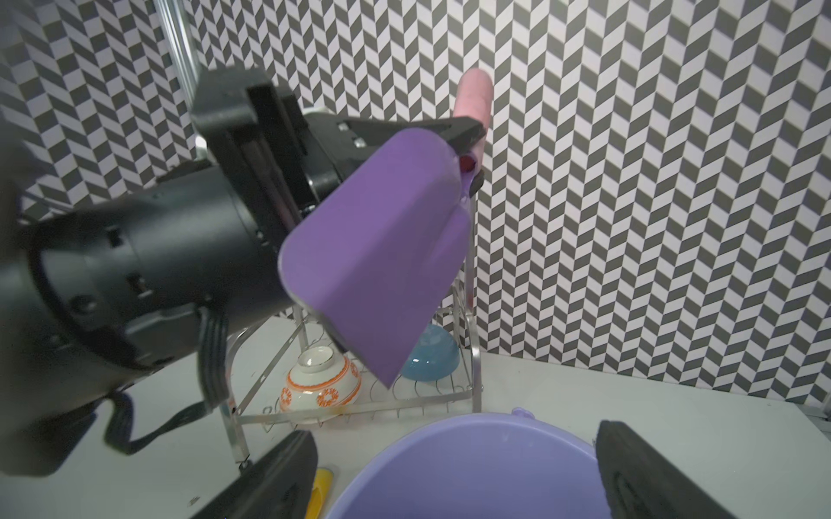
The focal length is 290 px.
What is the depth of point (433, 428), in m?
0.222
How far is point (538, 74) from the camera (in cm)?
42.7
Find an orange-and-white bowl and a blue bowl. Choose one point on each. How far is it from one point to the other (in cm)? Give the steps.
Orange-and-white bowl: pixel (321, 386), depth: about 38.7 cm
Blue bowl: pixel (431, 355), depth: about 45.7 cm
Offset across the image: about 14.8 cm
Depth offset = 45.7 - 38.7 = 7.0 cm
Total distance = sqrt(offset across the image^2 + depth offset^2) = sqrt(14.8^2 + 7.0^2) = 16.4 cm
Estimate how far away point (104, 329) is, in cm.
9.0
